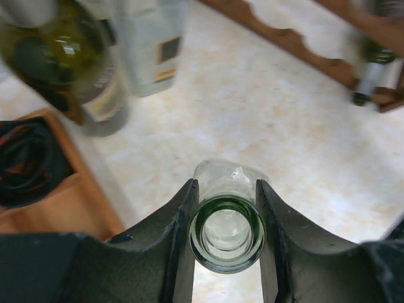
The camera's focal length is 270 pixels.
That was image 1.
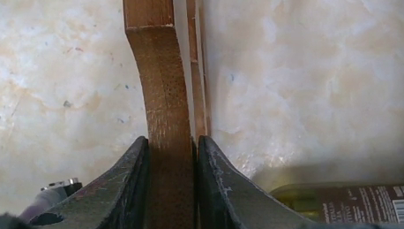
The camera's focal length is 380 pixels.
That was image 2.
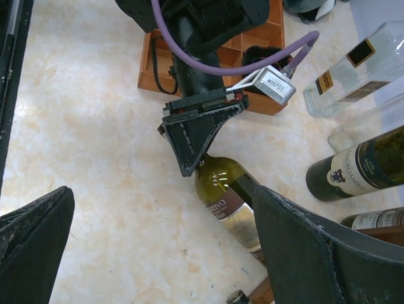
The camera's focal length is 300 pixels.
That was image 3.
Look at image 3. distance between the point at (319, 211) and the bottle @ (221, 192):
247 mm.
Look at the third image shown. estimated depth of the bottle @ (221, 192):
383 mm.
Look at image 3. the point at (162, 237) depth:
438 mm.
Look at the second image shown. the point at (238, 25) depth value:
367 mm.
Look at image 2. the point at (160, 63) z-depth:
121 mm.
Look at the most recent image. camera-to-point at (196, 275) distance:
437 mm.
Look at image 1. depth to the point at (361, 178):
436 mm.
